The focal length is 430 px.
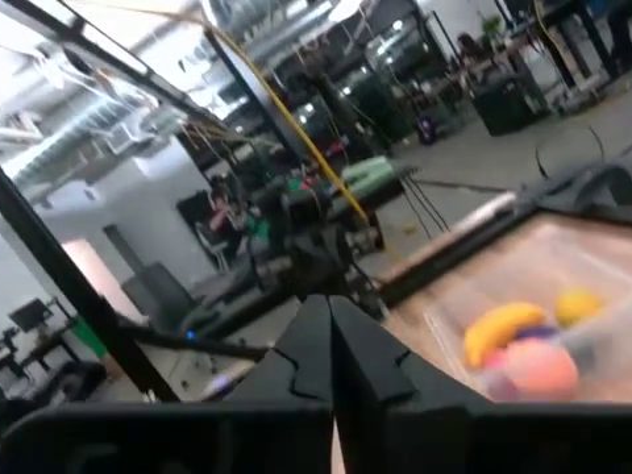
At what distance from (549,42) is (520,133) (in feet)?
2.71

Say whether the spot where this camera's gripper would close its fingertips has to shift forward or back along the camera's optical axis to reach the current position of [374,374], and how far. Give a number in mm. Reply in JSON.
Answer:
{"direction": "back", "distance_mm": 41}

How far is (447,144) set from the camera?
220.40 inches

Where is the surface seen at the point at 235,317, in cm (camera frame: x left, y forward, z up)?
(21.8, 112.7, -21.7)

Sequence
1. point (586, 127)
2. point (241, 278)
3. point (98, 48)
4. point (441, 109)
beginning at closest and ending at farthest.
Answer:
point (241, 278), point (98, 48), point (586, 127), point (441, 109)

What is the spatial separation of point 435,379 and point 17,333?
468.0cm

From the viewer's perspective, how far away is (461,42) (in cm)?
468.1

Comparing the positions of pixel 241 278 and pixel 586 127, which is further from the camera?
pixel 586 127

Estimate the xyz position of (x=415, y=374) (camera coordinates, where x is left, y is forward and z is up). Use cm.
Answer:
(-1.5, 6.7, -2.1)

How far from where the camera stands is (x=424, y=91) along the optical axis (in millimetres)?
4884

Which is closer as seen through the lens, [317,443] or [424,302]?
[317,443]

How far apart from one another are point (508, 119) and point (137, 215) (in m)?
3.97

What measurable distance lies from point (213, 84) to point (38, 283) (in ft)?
8.52

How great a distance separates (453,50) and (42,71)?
415.9 centimetres

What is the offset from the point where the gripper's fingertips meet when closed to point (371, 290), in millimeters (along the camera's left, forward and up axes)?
(-94, 655, -76)

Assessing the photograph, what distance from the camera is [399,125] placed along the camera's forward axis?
4.95 m

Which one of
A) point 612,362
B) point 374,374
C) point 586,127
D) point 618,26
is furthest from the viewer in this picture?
point 618,26

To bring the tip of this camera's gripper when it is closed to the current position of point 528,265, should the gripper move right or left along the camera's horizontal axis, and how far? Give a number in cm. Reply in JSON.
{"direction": "right", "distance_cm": 28.6}

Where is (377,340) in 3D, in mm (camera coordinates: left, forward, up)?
(-11, 80, -19)

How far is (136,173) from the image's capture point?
445.5 centimetres

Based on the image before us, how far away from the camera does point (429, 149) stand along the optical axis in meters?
5.46

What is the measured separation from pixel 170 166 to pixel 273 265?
14.160ft

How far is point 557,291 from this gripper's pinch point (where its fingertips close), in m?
0.51

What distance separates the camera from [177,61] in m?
4.25

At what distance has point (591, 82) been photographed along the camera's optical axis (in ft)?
13.18

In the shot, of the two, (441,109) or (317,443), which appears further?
(441,109)

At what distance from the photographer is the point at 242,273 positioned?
1284mm
